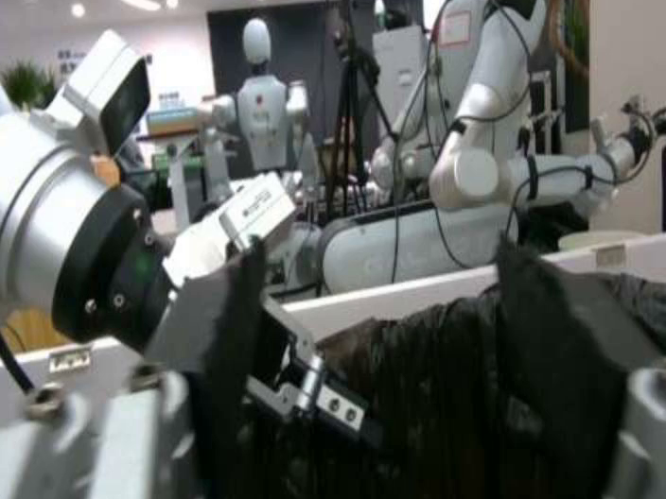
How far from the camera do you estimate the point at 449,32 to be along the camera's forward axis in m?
1.156

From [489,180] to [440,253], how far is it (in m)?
0.246

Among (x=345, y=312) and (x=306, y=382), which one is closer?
(x=306, y=382)

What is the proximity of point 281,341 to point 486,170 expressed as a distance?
764 millimetres

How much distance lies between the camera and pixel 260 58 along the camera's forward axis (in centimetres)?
249.3

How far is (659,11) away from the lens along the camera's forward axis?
1509mm

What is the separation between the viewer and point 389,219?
1136 mm

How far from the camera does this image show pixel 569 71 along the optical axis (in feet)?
7.550

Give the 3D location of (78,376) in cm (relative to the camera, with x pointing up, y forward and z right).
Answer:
(-10.7, 51.6, -28.3)

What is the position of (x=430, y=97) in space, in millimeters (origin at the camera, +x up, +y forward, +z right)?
(305, 1240, 263)

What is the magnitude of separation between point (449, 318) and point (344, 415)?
2.76 inches

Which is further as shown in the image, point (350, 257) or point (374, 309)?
point (350, 257)

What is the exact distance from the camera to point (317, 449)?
0.248 metres

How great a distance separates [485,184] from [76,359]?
2.398ft

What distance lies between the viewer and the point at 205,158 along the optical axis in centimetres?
241.2

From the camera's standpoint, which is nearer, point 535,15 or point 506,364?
point 506,364

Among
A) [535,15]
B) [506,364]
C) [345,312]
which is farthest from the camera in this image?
[535,15]

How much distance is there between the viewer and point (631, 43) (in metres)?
1.638

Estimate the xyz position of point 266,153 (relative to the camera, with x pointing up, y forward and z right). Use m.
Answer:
(0.380, 2.475, -0.352)

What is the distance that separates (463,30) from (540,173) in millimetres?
348

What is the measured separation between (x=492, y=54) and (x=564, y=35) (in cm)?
161.3

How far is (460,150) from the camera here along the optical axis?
3.003 ft

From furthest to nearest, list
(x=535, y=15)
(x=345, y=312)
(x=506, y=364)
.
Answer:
(x=535, y=15)
(x=345, y=312)
(x=506, y=364)
